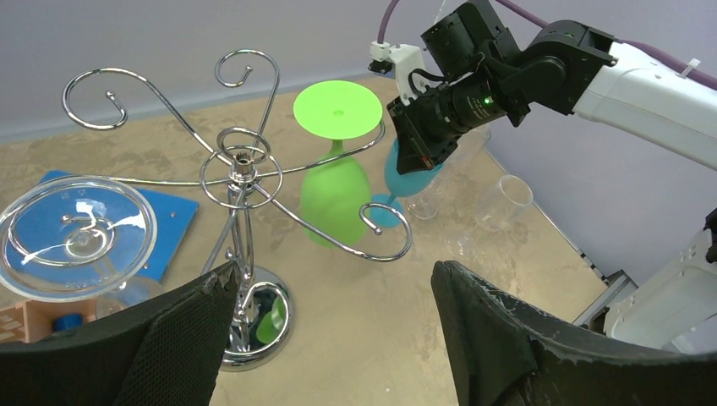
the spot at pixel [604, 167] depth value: 28.7 inches
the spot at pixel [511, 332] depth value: 3.3 inches
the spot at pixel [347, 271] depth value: 23.5 inches
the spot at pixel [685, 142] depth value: 11.9 inches
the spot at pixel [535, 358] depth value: 2.9 inches
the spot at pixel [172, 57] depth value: 24.8 inches
